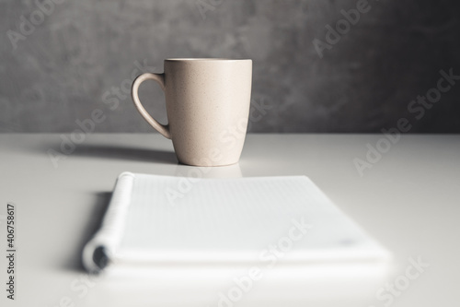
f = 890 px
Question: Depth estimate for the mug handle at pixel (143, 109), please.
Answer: about 89.0 centimetres

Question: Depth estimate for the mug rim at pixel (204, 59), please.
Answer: about 88.8 centimetres

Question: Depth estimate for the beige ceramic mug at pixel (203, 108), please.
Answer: about 85.1 centimetres

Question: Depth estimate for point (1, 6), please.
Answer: about 104.4 centimetres

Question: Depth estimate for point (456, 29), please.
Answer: about 108.6 centimetres

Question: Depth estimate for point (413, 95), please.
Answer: about 109.5 centimetres

